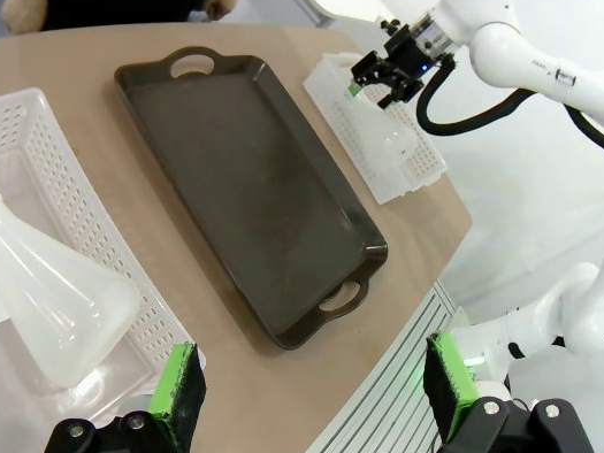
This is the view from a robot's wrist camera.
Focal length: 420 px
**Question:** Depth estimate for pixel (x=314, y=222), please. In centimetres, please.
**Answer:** 58.8

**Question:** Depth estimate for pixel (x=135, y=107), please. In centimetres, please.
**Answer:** 46.7

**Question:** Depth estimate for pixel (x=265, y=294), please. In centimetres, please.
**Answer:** 47.6

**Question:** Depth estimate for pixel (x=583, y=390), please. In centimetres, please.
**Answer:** 130.4

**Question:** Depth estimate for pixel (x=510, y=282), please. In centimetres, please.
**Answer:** 157.4

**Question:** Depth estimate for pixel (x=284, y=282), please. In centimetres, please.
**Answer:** 50.3

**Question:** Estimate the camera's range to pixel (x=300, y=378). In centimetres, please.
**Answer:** 45.6

